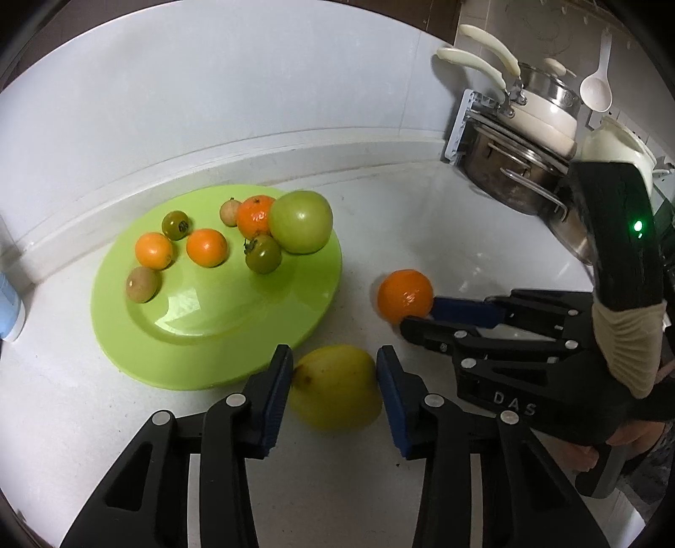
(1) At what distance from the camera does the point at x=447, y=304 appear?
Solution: 7 inches.
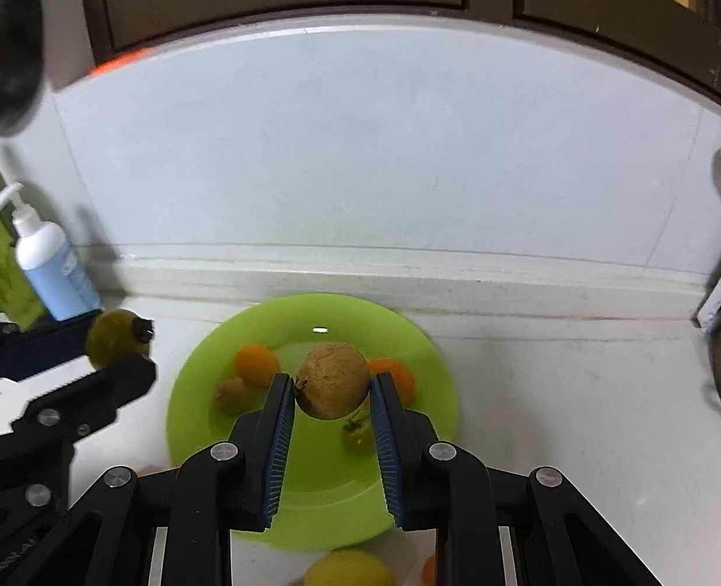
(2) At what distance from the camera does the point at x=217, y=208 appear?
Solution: 12 inches.
